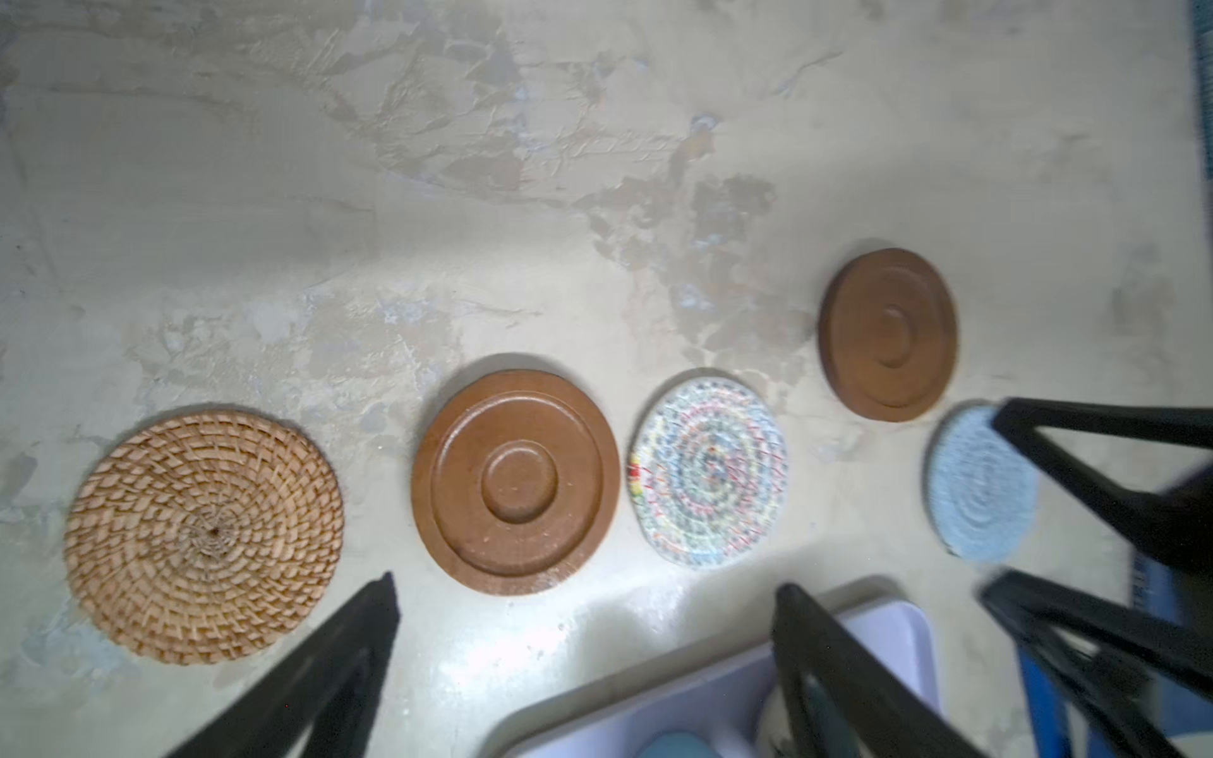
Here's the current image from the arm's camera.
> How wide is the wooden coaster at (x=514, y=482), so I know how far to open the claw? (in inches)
4 inches
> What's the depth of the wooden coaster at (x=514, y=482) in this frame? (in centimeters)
22 centimeters
